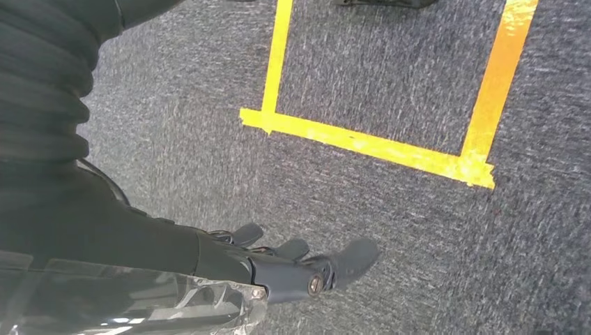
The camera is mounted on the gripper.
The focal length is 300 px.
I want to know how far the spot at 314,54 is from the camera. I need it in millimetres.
Around 251 millimetres.

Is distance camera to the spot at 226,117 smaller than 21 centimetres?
No.

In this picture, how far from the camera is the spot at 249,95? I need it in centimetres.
Around 29 centimetres.

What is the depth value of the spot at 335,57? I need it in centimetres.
Around 24 centimetres.

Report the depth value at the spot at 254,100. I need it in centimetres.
Around 29 centimetres.

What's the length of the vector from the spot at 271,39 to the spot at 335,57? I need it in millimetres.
Around 66 millimetres.

